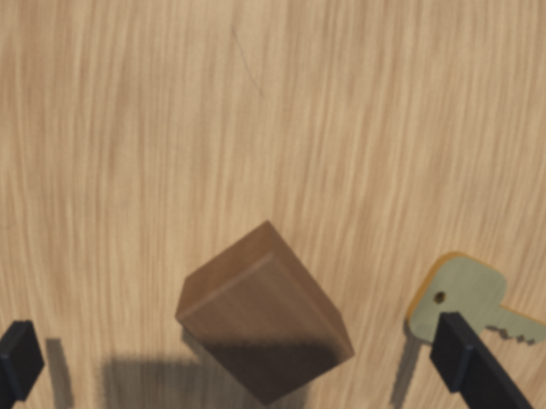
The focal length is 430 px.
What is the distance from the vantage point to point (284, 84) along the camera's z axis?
0.09 m

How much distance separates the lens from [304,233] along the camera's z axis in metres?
0.10

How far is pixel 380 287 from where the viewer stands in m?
0.11

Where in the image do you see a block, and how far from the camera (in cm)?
(263, 316), 8.7 cm

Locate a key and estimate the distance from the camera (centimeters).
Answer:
(467, 296), 11.0 centimeters

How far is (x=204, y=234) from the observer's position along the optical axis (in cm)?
10.3

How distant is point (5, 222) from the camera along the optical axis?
9.9 centimetres

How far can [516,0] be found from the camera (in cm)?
9.0

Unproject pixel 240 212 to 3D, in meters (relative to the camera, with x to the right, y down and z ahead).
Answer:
(-0.008, 0.002, 0.102)

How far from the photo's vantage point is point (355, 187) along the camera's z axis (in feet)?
0.34

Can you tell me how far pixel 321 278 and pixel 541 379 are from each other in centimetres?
10.1

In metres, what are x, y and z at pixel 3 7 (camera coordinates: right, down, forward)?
(-0.065, -0.050, 0.082)

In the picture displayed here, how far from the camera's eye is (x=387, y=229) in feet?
0.35
